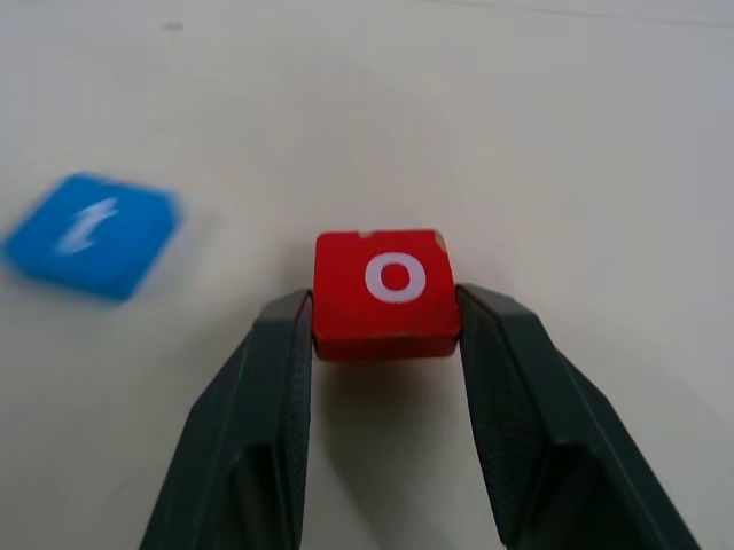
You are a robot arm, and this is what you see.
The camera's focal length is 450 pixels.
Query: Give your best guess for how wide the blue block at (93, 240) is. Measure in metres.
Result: 0.034 metres
